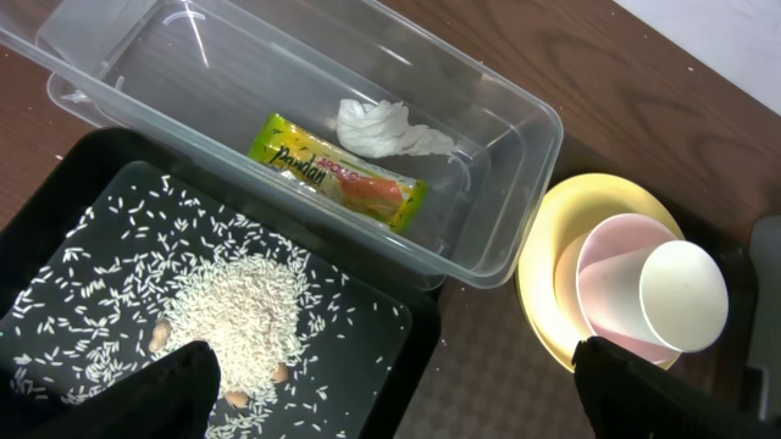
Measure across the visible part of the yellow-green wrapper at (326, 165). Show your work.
Actual span ≈ 13.2 cm
Opposite edges: (261, 133), (416, 210)
Span in pixels = √((416 - 261)² + (210 - 133)²) = 173 px
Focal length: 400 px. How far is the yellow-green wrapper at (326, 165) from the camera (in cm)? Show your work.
Depth = focal length · actual span / span in pixels = 400 · 13.2 / 173 = 30.5 cm
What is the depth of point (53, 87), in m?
0.284
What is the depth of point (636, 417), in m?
0.074
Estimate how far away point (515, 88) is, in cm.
26.0
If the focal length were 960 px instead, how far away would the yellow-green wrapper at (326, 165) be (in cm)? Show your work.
Depth = focal length · actual span / span in pixels = 960 · 13.2 / 173 = 73.2 cm
